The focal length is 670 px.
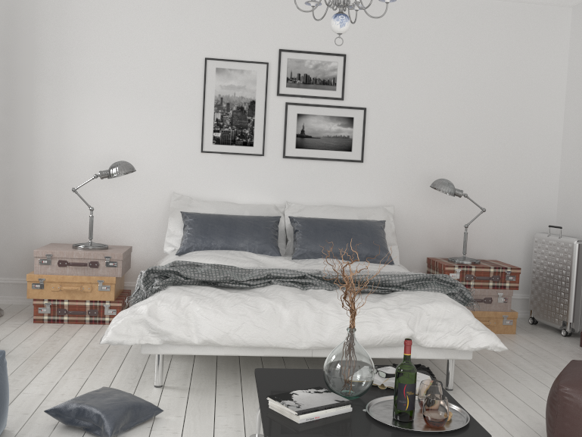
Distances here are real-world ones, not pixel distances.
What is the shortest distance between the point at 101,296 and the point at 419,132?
3067 millimetres

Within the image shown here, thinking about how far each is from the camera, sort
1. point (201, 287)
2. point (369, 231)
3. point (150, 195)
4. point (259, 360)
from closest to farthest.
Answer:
1. point (201, 287)
2. point (259, 360)
3. point (369, 231)
4. point (150, 195)

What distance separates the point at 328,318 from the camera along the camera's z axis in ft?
12.1

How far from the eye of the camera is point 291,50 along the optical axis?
585 cm

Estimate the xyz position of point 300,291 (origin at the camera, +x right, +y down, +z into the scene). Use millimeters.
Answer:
(60, 434, 4011)

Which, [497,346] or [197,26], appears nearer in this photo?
[497,346]

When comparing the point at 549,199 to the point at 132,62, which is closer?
the point at 132,62

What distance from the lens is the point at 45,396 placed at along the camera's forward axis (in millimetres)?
3518

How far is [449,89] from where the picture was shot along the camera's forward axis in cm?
602

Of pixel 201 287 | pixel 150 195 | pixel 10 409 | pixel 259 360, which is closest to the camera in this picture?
pixel 10 409

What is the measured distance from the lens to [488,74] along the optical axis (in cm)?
605

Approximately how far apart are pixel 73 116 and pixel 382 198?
2.76 meters

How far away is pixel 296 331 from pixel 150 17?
132 inches

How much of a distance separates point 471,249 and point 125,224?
3.11 metres

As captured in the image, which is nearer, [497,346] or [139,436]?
[139,436]

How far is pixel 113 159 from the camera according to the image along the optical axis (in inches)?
227

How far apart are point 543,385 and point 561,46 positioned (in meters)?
3.42

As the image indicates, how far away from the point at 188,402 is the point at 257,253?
6.21 ft

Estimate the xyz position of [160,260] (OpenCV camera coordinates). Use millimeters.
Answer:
(-1079, 352, 5616)

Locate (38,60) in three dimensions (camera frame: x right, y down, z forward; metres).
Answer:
(-2.10, -1.31, 5.66)

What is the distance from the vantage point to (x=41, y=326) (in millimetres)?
5006

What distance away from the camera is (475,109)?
19.9 ft

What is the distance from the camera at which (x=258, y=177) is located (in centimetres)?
590
